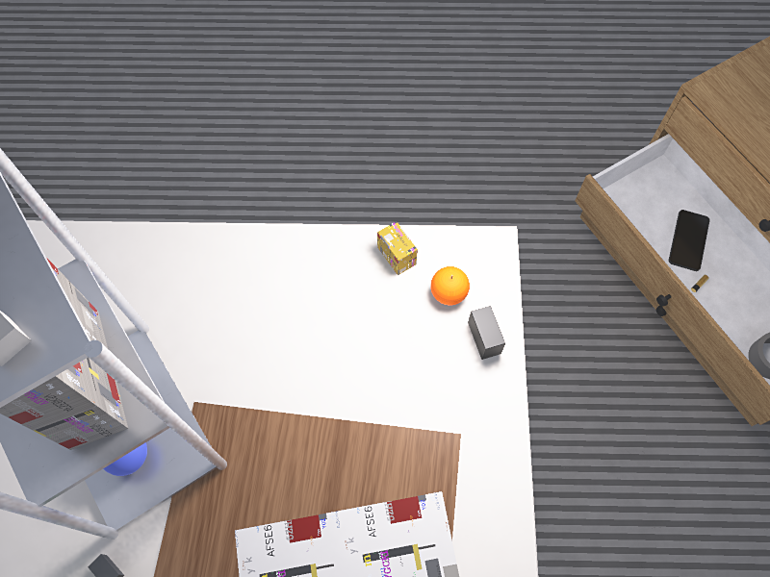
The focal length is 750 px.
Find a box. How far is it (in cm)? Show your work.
Pixel: (397, 248)
Edge pixels: (383, 229), (411, 267)
Span in pixels = √((411 − 383)² + (267 − 229)²) = 47 px
True span ≈ 7.5 cm
Distance from the camera = focal length × true span ÷ span in pixels = 750 × 7.5 ÷ 47 = 119.7 cm
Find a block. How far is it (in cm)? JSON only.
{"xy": [104, 567], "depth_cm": 101.0}
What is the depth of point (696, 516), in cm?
195.5
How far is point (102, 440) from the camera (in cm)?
83.8
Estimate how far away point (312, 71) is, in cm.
254.7
